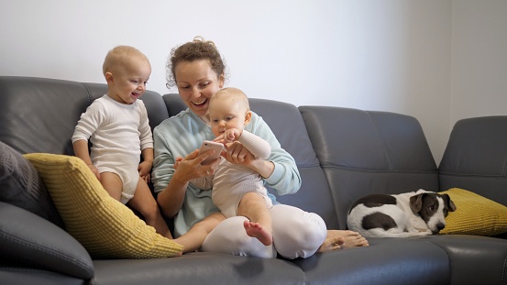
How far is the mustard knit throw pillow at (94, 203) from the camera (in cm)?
140.6
